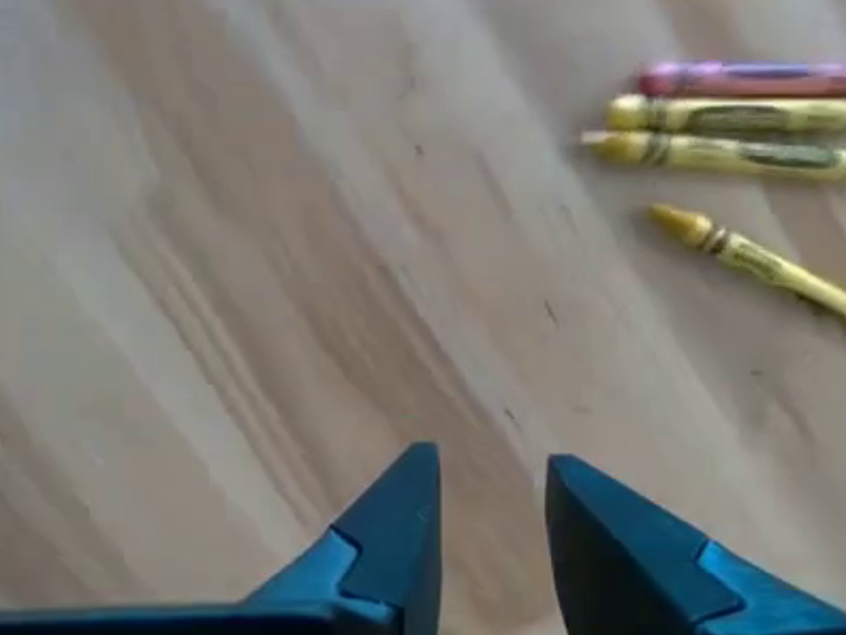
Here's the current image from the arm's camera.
[request] How far away from the fingertips is the pink crayon seen at column 791, row 75? (Unit: cm)
[reply] 16.0
